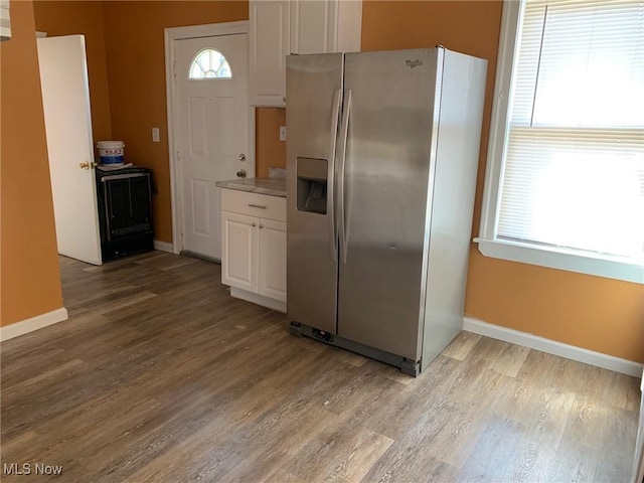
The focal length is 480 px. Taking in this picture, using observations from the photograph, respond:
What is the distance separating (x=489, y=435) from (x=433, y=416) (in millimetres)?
270

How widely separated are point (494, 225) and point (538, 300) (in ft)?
1.76

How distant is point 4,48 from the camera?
2.82 metres

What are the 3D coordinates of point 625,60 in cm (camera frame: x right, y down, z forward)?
(159, -95, 253)

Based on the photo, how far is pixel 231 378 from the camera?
2.65 metres

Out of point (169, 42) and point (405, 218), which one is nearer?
point (405, 218)

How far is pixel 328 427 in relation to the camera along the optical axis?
2.27m

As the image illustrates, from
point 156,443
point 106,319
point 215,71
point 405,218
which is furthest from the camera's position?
point 215,71

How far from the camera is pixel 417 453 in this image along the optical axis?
6.93 ft

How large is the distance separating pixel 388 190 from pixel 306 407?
1.20 m

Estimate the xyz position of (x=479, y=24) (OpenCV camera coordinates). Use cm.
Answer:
(96, -132, 293)

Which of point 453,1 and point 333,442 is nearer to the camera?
point 333,442

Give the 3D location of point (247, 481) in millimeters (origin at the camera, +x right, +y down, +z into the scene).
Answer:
(-299, 957, 1921)

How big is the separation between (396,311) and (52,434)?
1.78 metres

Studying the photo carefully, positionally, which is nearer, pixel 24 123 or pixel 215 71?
pixel 24 123

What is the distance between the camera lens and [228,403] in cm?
244

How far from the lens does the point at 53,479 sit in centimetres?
190

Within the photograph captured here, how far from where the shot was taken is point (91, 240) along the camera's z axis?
174 inches

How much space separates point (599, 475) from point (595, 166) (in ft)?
5.24

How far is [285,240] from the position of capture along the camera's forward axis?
3.30 m

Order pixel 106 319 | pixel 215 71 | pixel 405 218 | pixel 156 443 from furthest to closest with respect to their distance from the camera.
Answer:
pixel 215 71 > pixel 106 319 > pixel 405 218 > pixel 156 443

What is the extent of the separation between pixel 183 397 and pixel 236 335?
2.44 feet

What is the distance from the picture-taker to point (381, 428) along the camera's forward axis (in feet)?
7.47
